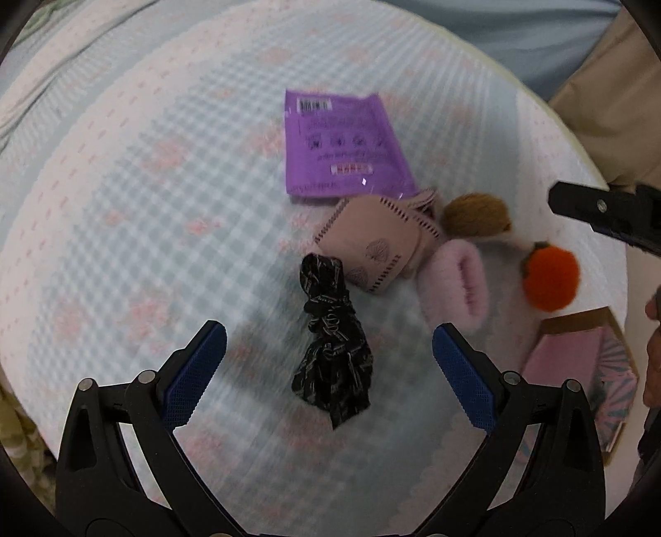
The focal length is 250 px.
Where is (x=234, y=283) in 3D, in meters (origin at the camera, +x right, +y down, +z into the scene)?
(-0.077, 0.018, 0.196)

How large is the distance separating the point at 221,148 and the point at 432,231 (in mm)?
228

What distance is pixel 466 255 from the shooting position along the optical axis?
0.194 metres

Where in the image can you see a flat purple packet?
(343,145)

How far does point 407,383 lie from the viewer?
187 mm

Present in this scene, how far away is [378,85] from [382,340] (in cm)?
35.2

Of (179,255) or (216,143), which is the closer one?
(179,255)

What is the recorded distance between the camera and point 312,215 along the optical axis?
8.84 inches

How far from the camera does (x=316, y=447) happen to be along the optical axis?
0.159 meters

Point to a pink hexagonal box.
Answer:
[578, 364]

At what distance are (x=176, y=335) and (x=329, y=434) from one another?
0.477 feet

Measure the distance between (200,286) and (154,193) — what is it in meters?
0.119

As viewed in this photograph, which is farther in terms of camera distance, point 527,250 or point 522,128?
point 522,128

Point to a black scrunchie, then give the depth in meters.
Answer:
(333,343), 0.165 meters

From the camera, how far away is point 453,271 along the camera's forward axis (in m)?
0.188

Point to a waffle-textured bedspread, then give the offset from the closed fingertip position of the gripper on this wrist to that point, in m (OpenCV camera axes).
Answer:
(165, 186), offset (-0.168, -0.111, 0.083)

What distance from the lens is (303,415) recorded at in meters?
0.168

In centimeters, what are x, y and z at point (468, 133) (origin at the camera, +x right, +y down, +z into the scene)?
(20.9, -19.3, 30.9)

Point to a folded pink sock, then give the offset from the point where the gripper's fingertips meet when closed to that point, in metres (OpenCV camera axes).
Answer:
[368, 244], offset (0.030, -0.048, 0.068)

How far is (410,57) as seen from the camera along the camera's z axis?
0.374 m

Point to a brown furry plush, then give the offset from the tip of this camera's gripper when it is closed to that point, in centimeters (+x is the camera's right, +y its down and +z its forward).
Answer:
[475, 215], offset (13.6, -7.7, 7.7)

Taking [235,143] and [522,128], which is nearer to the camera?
[235,143]

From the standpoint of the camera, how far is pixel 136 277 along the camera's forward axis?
0.180m
